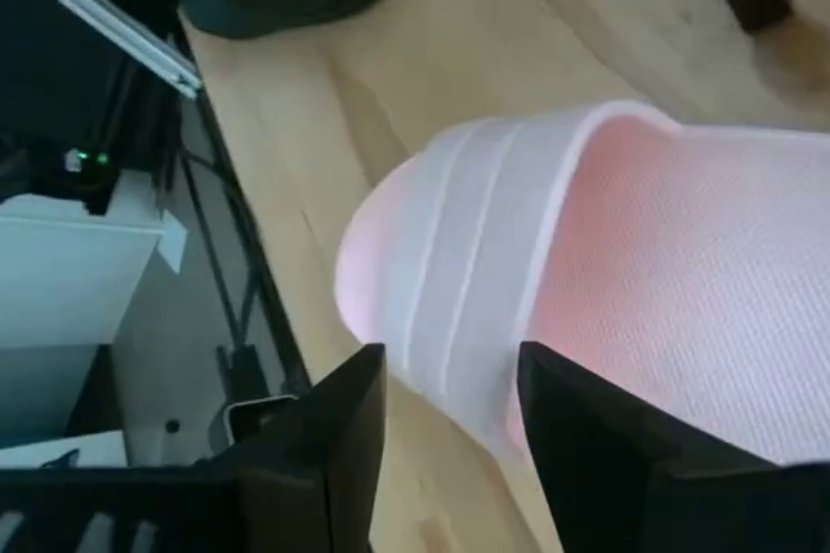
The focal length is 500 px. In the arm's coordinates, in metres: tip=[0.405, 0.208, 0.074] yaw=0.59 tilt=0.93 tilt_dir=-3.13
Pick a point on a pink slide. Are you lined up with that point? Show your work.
Pink slide: pixel (652, 243)
Where the gripper would land if lowered straight down: (502, 359)
Offset right in the picture ≈ 0.021 m
Offset up in the picture ≈ 0.031 m
Picture right, in the arm's axes = (cos(yaw), sin(yaw)) = (cos(0.59), sin(0.59)) = (0.831, 0.556)
Picture up, in the arm's axes = (-sin(yaw), cos(yaw)) = (-0.556, 0.831)
Move = offset right · picture right + offset up · picture up = 0.021 · (0.831, 0.556) + 0.031 · (-0.556, 0.831) = (0.000, 0.037) m
Target = tip + move = (0.405, 0.208) + (0.000, 0.037) = (0.405, 0.245) m
Length of the move = √(0.000² + 0.037²) = 0.037 m
Lined up (within 0.02 m)? 0.037 ≥ 0.02, so no
